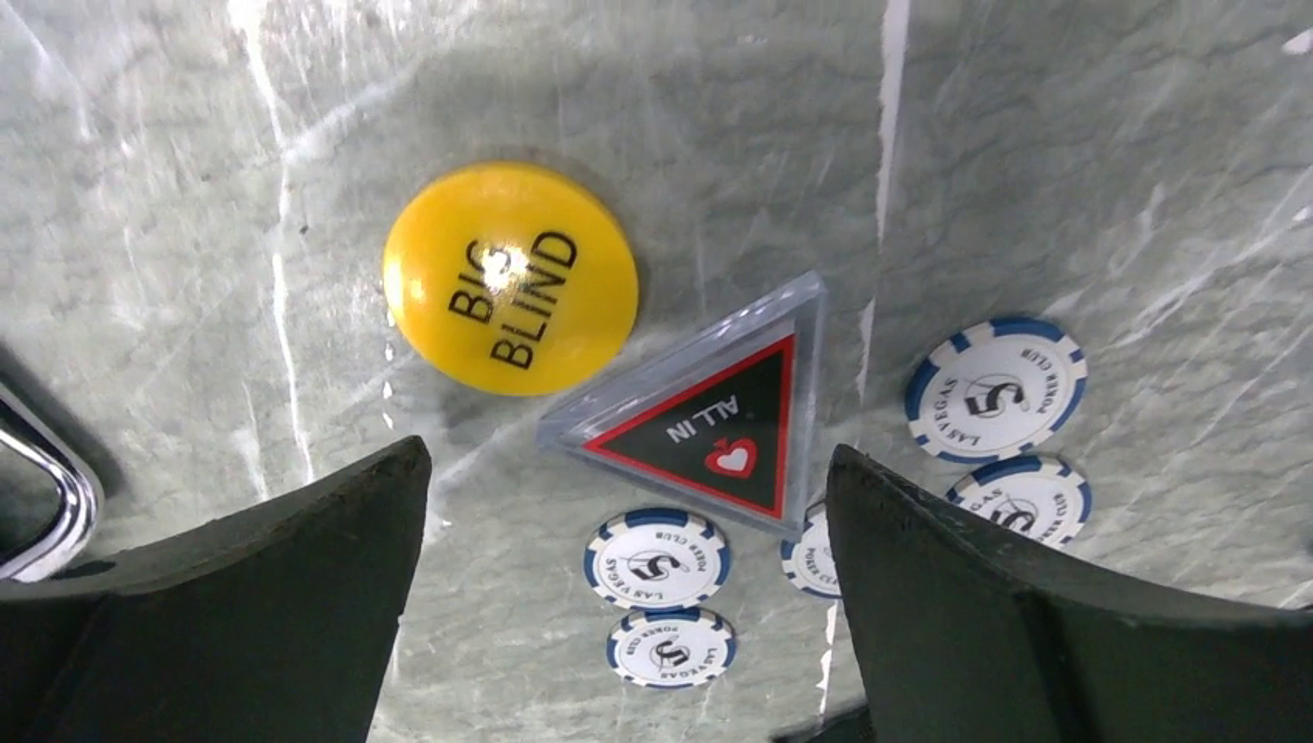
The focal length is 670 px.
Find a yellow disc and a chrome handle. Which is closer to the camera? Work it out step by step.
Yellow disc: pixel (508, 259), depth: about 12.8 cm
Chrome handle: pixel (51, 550), depth: about 15.8 cm
Depths: 12.8 < 15.8
Closer to the camera: yellow disc
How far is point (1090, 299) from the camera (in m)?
0.142
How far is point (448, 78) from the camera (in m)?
0.115
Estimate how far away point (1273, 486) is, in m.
0.174
